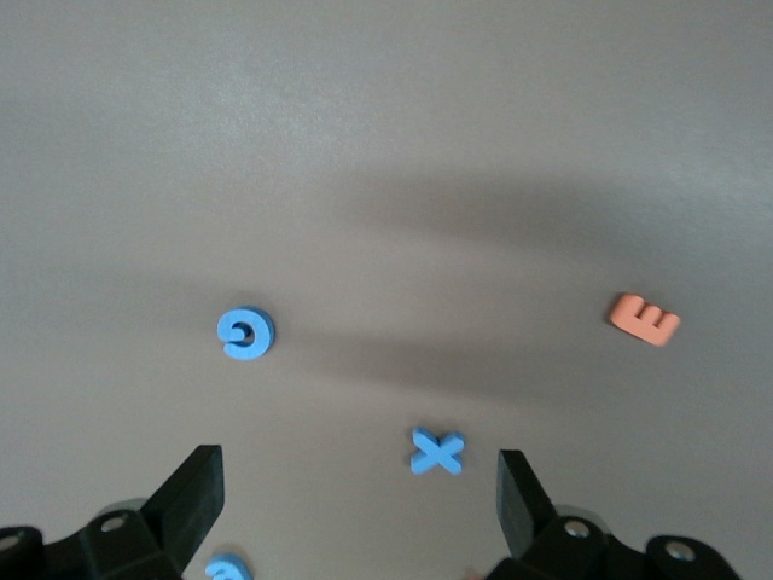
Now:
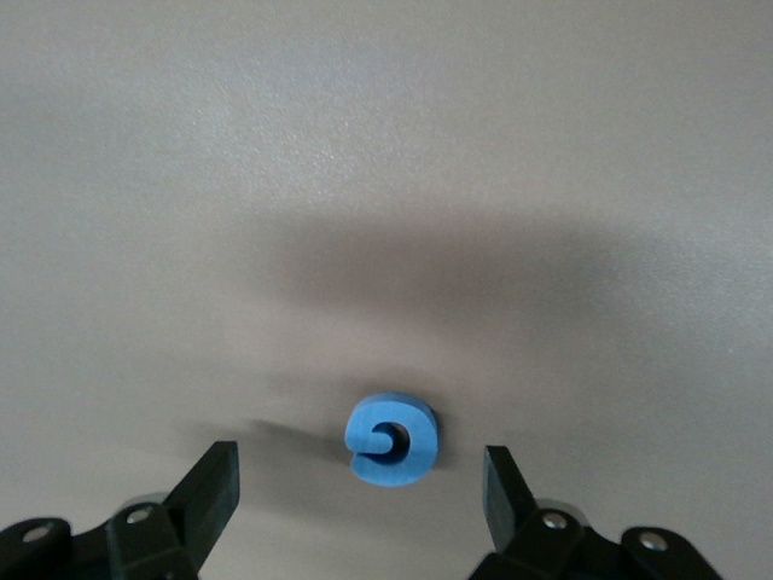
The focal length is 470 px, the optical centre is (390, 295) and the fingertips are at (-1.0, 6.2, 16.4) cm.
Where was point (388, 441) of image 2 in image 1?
[242, 334]
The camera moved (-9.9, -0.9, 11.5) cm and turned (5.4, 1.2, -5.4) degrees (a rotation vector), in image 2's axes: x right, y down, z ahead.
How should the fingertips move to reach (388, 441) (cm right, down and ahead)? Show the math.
In image 1: (242, 334)
Lens distortion: small
With the camera's turn undone = (242, 334) rotated by (-5.4, -1.2, 5.4) degrees = (224, 365)
Disparity in x = 224 - 388 = -164 px
Pixels from centre = 224 - 390 = -166 px
Depth = (focal length * move right - pixels from centre * move ahead) / disparity = (470 * (-9.9) - (-166) * 11.5) / (-164) = (-4653 - (-1909)) / (-164) = -2744 / (-164) = 16.7 cm
Right of the camera = (x - centre x) * depth / focal length = (388 - 390) * 16.7 / 470 = -0.1 cm
Down from the camera = (y - centre y) * depth / focal length = (441 - 295) * 16.7 / 470 = 5.2 cm
From the fingertips = (right, down, depth) - fingertips = (-0.1, 5.2, 16.7) - (-1.0, 6.2, 16.4) = (0.9, -1.0, 0.3) cm
Between the fingers? yes
